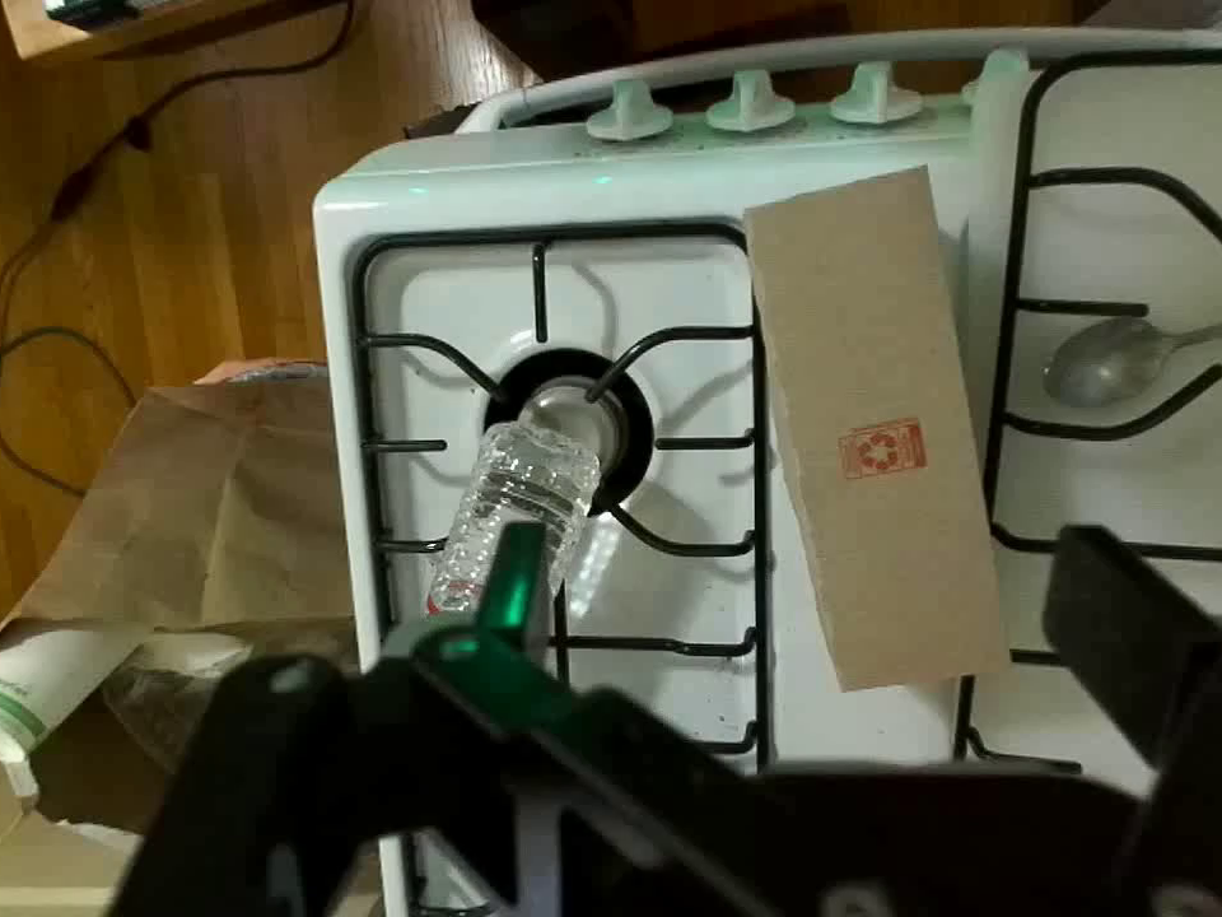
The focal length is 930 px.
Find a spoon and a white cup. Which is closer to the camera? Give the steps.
Spoon: at (1106, 364), depth ~ 44.4 cm
White cup: at (27, 685), depth ~ 88.0 cm
Compare the depths: 44.4 < 88.0
Closer to the camera: spoon
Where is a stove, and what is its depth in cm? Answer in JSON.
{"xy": [536, 263], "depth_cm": 50.5}
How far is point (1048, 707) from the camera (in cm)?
50.1
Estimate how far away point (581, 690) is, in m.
0.553
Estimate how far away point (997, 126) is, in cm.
44.3
